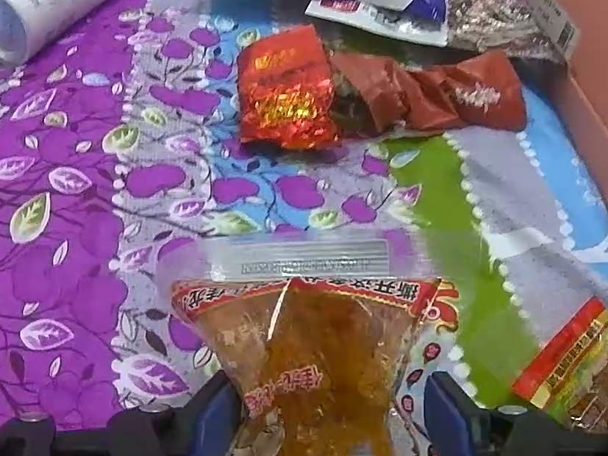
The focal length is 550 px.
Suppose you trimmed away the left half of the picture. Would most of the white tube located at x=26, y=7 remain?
no
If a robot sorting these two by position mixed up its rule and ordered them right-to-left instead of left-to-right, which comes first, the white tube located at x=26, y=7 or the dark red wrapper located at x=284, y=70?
the dark red wrapper
